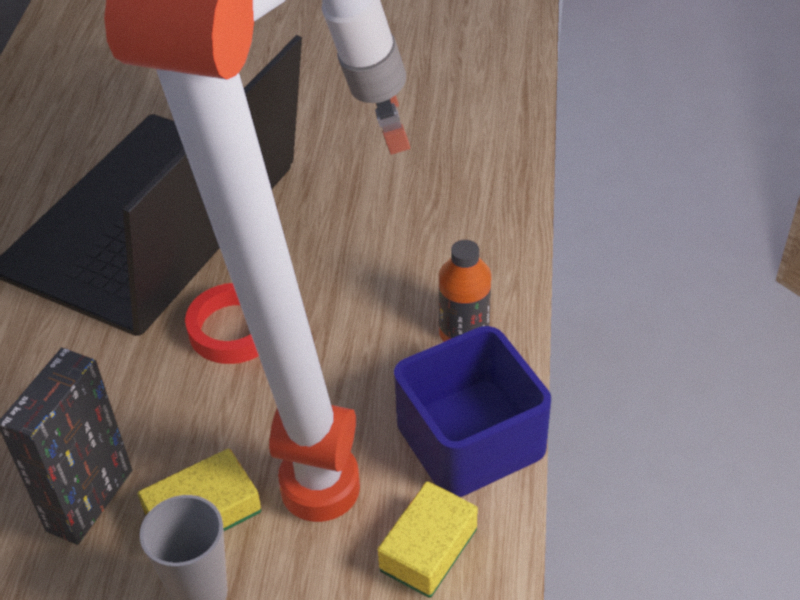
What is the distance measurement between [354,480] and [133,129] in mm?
662

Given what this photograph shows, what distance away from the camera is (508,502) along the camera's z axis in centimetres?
120.2

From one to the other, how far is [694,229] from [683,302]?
23.7cm

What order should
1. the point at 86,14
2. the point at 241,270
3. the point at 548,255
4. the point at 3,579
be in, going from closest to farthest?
the point at 241,270 → the point at 3,579 → the point at 548,255 → the point at 86,14

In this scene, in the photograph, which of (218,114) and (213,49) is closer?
(213,49)

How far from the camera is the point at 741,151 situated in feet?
9.740

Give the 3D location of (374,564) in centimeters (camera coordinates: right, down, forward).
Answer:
(-2.5, 25.5, 115.8)

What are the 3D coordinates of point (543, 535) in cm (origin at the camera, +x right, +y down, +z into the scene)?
(14.0, 23.0, 117.5)

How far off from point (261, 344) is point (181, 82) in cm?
30.8

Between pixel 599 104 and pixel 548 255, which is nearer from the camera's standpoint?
pixel 548 255

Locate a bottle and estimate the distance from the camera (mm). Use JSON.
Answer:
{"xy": [463, 291], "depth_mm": 1274}

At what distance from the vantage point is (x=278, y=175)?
153.0 centimetres

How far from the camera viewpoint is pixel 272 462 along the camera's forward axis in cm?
124.4

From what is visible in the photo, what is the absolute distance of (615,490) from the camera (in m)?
2.303

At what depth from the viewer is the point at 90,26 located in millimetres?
1796

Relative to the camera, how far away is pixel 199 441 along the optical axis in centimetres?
126.5

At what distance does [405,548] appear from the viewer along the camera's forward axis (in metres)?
1.122

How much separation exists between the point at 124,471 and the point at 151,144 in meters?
0.524

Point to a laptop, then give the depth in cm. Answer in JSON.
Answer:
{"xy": [156, 221], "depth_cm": 126.7}
